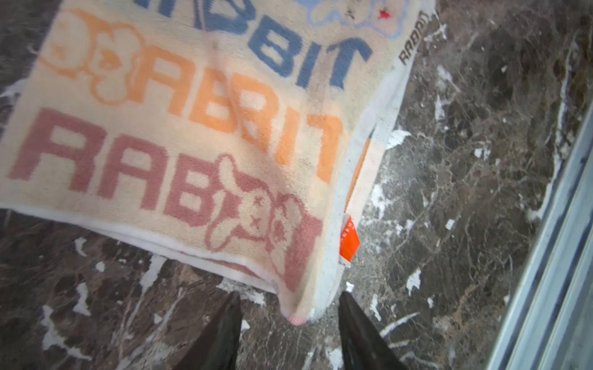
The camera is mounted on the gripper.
Before grasping the cloth near x=196, y=116, what lateral and vertical alignment move is needed in m? Return JSON. Count right and up as positive. Answer: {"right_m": -0.063, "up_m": 0.062}
Please estimate the fingertips' distance from the orange tag near x=349, y=239. (Unit: m) Return JSON. Answer: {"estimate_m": 0.073}
